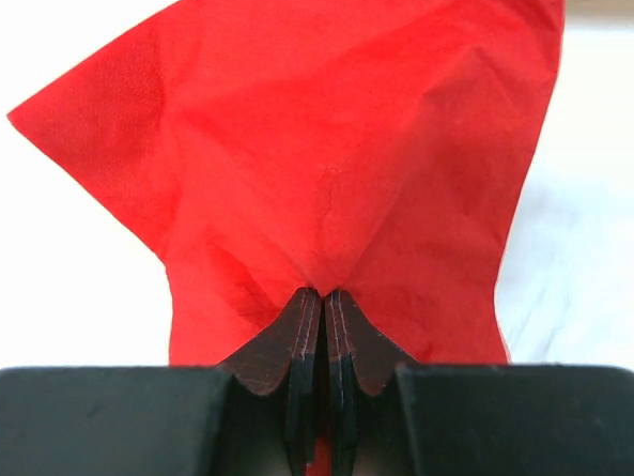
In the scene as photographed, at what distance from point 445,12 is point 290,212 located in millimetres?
113

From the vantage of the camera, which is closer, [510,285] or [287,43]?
[287,43]

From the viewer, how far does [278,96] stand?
0.584ft

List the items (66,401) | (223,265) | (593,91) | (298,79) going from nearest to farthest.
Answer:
(66,401) → (223,265) → (298,79) → (593,91)

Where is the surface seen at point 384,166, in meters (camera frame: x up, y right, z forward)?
(0.029, 0.027, 0.168)

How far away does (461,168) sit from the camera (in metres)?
0.178

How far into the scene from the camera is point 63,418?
31 mm

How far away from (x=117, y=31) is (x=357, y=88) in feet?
0.555

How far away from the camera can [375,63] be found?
0.595 ft

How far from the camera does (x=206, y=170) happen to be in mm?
171

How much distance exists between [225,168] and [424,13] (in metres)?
0.110

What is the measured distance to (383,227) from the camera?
0.539ft

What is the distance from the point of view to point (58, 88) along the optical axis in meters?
0.181

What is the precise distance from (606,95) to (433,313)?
17.8cm

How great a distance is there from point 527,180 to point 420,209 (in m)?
0.116

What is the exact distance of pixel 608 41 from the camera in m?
0.235

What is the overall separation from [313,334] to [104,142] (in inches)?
5.53

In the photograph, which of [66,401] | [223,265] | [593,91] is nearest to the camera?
[66,401]

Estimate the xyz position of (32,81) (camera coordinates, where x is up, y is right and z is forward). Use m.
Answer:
(0.097, -0.177, 0.262)

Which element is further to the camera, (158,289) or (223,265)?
(158,289)

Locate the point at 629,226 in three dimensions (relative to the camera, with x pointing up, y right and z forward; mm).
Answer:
(7, 188, 247)

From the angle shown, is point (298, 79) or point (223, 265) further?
point (298, 79)

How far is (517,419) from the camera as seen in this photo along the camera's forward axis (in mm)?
30
